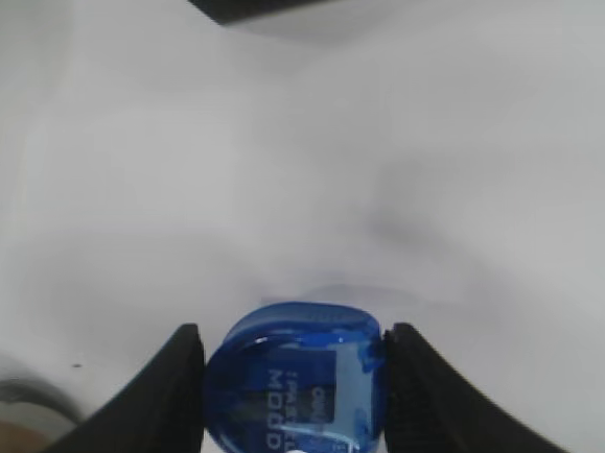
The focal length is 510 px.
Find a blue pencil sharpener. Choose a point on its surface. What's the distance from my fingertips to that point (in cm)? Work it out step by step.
Where the fingertips would meet: pixel (291, 338), depth ~ 12.1 cm
Blue pencil sharpener: pixel (296, 388), depth ~ 10.1 cm
Ahead = object depth - fingertip depth = 10.1 - 12.1 = -2.0 cm
Right of the fingertips ~ 0.1 cm
Down from the fingertips ~ 0.6 cm
Straight-line distance = sqrt(ahead**2 + right**2 + down**2) = sqrt((-2.0)**2 + 0.1**2 + 0.6**2) = 2.1 cm
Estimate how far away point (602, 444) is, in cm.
14.2
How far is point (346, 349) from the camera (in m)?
0.101
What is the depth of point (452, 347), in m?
0.144
